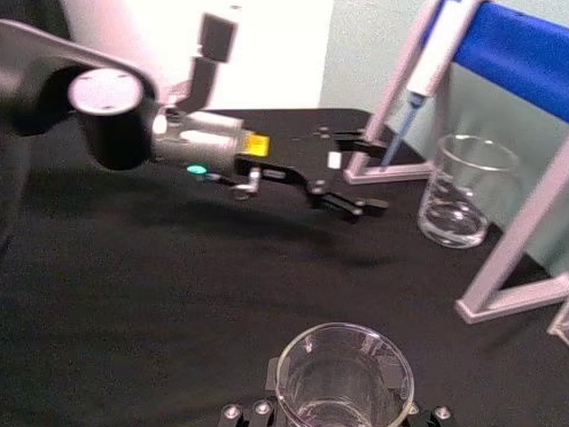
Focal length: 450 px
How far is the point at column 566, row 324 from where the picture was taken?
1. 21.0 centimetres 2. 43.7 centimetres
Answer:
2. 43.7 centimetres
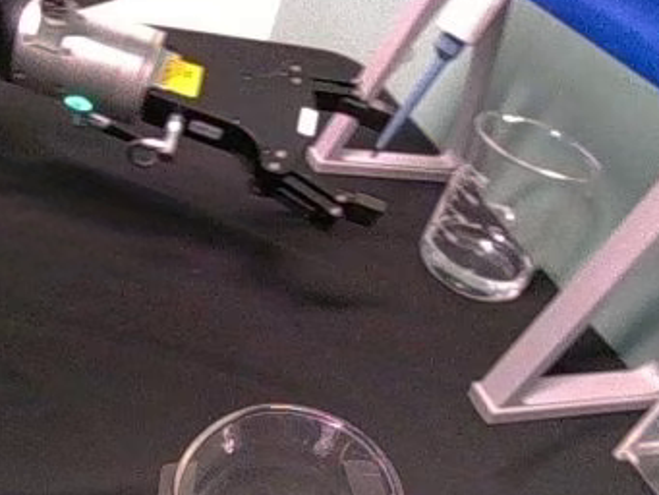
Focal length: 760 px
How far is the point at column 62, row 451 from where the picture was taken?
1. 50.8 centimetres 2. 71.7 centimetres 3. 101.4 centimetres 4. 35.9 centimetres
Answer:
4. 35.9 centimetres
